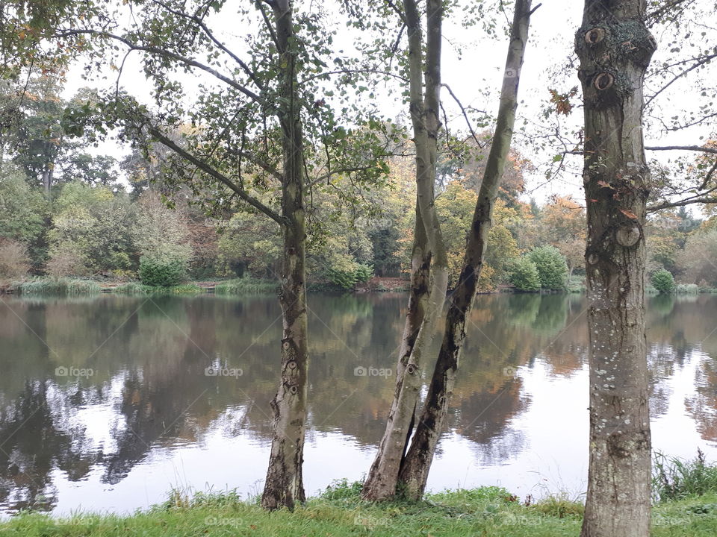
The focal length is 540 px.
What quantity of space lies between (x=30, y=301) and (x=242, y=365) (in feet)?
60.3

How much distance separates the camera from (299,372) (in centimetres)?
461

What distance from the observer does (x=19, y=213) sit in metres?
31.3

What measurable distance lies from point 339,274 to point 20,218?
62.9ft

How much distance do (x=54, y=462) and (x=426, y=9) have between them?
7.55 metres

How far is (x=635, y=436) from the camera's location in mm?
2523

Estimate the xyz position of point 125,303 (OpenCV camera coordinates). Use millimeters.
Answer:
(-11601, 1763, 26641)

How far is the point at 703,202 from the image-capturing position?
5039 mm

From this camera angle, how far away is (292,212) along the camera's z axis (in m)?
4.64

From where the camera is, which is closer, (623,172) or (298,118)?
(623,172)

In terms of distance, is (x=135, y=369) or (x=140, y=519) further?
(x=135, y=369)

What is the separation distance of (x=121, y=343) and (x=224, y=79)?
1411 cm

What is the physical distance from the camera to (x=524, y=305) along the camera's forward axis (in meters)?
30.4

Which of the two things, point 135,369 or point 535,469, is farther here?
point 135,369

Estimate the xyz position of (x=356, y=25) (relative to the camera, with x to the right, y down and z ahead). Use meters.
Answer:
(-0.02, -2.33, 5.13)

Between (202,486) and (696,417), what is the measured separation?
8839mm

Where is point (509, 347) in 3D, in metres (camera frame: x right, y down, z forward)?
(4.84, 2.55, 17.16)

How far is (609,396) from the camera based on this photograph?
255 centimetres

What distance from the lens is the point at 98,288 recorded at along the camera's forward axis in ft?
102

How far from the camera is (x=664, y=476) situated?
20.7 ft

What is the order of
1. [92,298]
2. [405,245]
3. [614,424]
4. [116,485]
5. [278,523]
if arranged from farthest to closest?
[405,245] > [92,298] > [116,485] > [278,523] > [614,424]

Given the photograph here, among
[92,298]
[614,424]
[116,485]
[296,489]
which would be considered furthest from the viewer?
[92,298]

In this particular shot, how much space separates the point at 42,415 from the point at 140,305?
17586 mm
